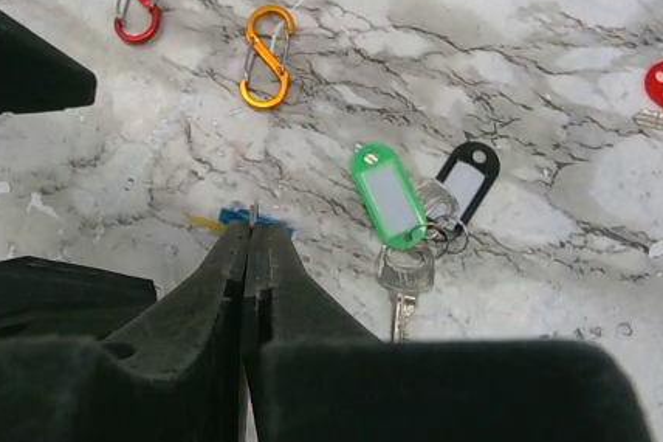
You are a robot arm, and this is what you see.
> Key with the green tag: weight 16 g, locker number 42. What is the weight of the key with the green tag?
The key with the green tag weighs 16 g.
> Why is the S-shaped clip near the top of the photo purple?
The S-shaped clip isn't purple; it's orange.
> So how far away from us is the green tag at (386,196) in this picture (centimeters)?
26.7 centimetres
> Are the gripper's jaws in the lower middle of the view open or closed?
They look closed.
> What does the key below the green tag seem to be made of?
Silver-coloured metal.
